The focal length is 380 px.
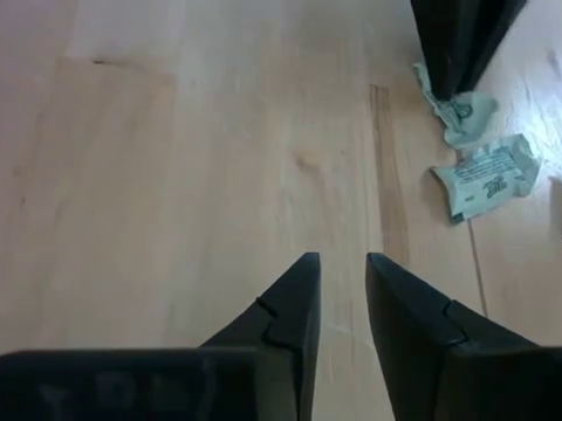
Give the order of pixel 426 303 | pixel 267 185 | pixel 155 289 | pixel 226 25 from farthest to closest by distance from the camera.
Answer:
pixel 226 25
pixel 267 185
pixel 155 289
pixel 426 303

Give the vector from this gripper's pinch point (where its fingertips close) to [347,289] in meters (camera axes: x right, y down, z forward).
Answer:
(0.005, 0.012, 0.037)

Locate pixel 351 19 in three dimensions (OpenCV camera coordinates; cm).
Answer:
(3.7, -10.0, 19.7)

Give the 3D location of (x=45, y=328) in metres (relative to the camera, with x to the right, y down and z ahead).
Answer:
(-0.072, 0.036, 0.123)

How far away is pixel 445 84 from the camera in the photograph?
177 millimetres

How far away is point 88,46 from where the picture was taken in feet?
0.527

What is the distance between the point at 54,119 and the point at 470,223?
6.86 inches

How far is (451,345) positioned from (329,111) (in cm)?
13.2

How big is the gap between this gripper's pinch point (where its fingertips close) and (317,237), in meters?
0.043

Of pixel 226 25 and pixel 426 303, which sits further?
pixel 226 25

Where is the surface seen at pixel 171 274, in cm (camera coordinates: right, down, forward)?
(-3.7, 2.2, 13.5)

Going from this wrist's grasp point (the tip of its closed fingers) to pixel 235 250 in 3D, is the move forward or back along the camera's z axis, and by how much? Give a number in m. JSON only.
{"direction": "forward", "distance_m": 0.034}

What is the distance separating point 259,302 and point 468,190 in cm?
12.7

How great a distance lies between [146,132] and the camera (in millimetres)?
152

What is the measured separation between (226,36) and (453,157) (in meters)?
0.120

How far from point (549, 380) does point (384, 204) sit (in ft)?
0.418

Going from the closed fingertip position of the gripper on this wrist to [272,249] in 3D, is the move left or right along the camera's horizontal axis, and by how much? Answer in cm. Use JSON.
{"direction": "left", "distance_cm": 2.3}

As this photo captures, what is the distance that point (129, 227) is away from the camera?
0.138 meters

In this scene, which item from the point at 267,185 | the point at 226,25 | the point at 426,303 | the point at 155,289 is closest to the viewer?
the point at 426,303

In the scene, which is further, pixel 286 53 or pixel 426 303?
pixel 286 53

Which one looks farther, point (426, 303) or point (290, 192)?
point (290, 192)

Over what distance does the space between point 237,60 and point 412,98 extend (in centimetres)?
8.7

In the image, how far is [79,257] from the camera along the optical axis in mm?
132

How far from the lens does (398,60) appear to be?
19.3cm

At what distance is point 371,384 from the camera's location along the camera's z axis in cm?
13.4

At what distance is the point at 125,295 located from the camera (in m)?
0.130

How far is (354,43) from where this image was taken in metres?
0.191
